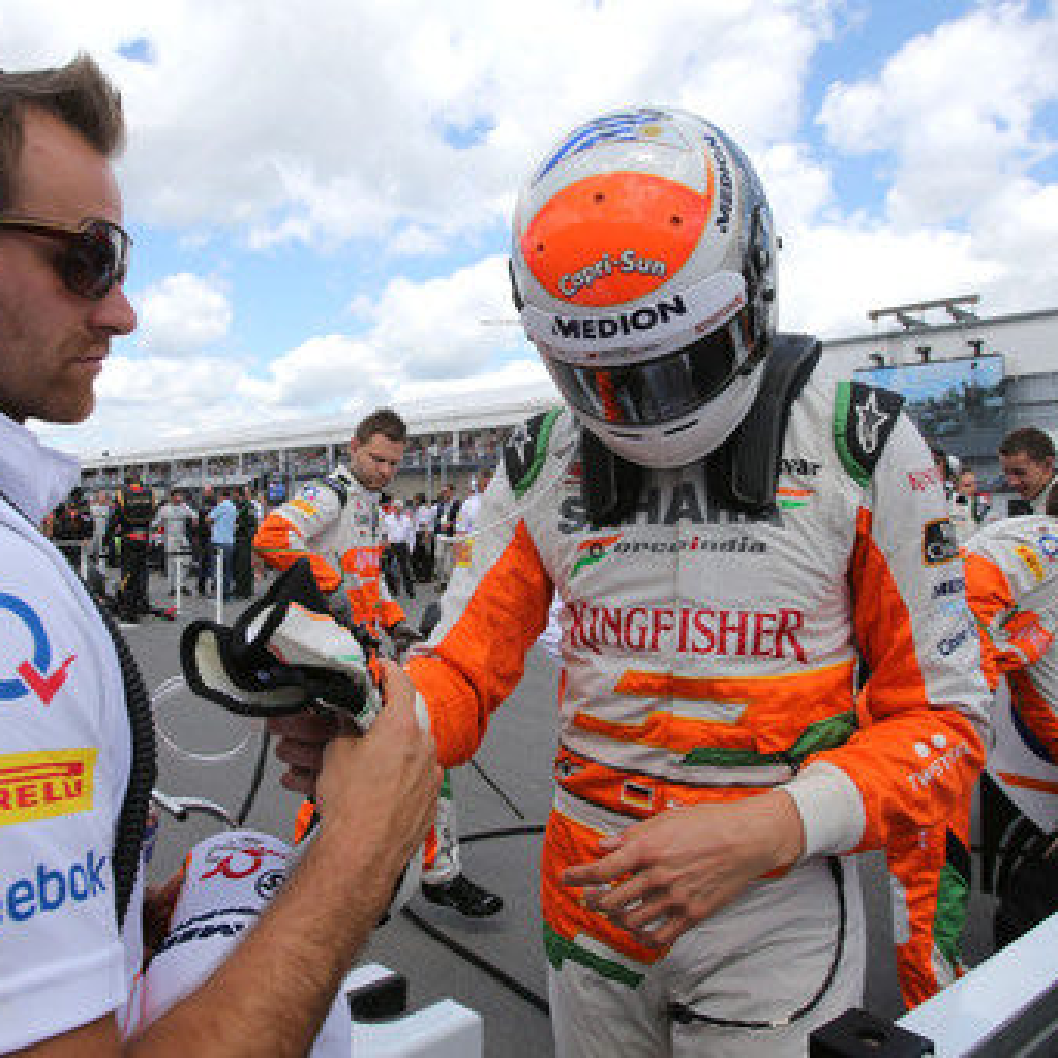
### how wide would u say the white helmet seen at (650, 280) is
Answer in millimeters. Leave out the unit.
236

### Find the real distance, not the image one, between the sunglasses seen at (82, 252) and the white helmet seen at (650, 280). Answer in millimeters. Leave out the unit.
479

